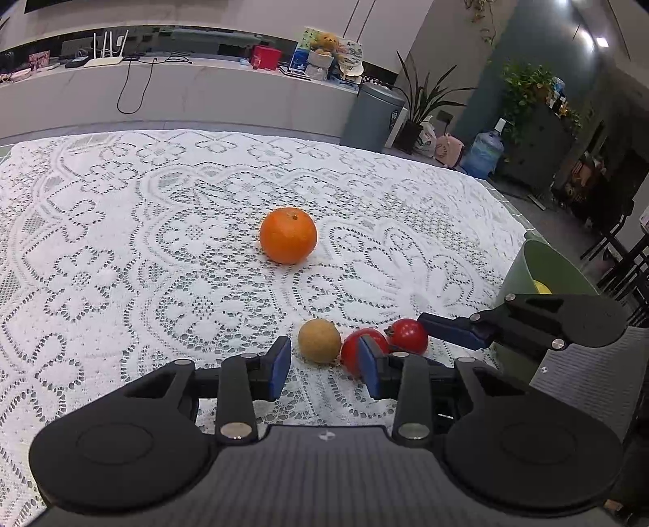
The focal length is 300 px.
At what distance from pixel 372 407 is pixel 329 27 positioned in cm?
191.8

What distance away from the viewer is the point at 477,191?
0.57 meters

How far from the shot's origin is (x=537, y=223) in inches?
84.79

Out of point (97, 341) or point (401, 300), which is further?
point (401, 300)

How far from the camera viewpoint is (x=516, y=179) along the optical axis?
2542 millimetres

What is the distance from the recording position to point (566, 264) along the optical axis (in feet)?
0.91

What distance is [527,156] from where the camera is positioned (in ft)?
7.71

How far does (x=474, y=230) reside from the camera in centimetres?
41.8

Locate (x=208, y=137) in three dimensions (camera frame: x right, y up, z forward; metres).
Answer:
(-0.156, 0.178, 0.352)

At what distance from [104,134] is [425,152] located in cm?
215.8

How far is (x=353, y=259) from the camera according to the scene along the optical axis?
270 mm

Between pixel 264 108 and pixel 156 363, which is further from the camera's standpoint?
pixel 264 108

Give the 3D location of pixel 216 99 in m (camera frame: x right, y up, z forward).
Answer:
(-0.547, 0.854, 1.257)

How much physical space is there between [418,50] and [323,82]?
31.65 inches

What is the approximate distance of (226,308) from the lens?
19.1 cm

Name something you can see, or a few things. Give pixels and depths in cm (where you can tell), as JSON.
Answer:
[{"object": "yellow fruit", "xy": [542, 287]}, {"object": "long low bench", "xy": [183, 93], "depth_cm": 116.1}, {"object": "white lace tablecloth", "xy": [122, 243]}, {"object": "green bowl", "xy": [544, 264], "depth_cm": 27.8}, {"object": "grey bin", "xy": [375, 118], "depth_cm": 143.6}, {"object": "small tan fruit", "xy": [319, 341], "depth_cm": 17.6}]

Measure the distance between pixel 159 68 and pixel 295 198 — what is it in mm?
1337

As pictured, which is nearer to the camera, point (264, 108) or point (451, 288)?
point (451, 288)
